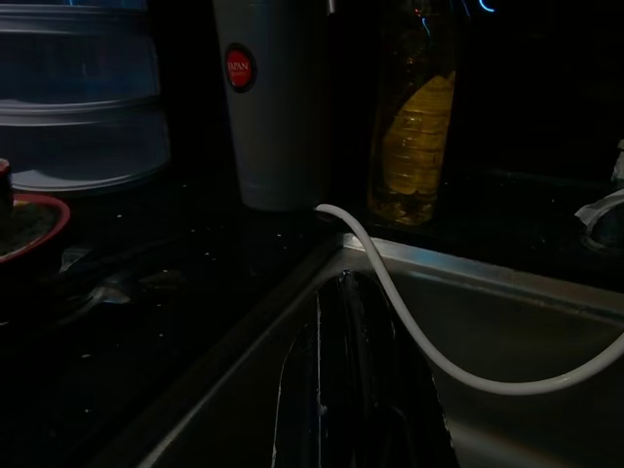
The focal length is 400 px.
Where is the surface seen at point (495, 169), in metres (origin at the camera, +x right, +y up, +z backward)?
(0.211, 0.068, -0.456)

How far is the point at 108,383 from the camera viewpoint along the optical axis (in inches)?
9.72

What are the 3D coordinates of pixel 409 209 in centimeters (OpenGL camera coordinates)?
(11.0, 2.2, -45.1)

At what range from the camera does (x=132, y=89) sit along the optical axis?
532 millimetres

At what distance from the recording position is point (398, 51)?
390 millimetres

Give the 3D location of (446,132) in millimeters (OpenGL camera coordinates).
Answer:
(136, 98, -404)

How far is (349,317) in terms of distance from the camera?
0.267ft

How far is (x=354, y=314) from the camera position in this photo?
0.082 meters

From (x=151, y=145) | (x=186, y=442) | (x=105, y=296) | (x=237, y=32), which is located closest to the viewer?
(x=186, y=442)

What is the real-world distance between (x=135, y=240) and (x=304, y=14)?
28.2 cm

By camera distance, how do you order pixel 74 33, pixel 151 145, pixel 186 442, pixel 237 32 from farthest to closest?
pixel 151 145, pixel 74 33, pixel 237 32, pixel 186 442

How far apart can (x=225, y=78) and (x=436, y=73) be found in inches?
8.63

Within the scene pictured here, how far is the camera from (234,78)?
415 millimetres

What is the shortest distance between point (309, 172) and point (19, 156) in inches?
14.73

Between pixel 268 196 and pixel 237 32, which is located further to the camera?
pixel 268 196

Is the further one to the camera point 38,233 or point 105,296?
point 38,233

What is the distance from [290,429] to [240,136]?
411mm

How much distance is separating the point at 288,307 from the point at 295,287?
0.079 ft

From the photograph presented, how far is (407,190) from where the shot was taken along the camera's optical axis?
44.7 centimetres

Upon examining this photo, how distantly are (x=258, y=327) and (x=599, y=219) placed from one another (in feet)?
1.035

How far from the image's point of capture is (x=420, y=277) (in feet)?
1.373

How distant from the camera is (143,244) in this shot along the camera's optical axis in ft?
1.324

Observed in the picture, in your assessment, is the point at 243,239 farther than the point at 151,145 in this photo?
No
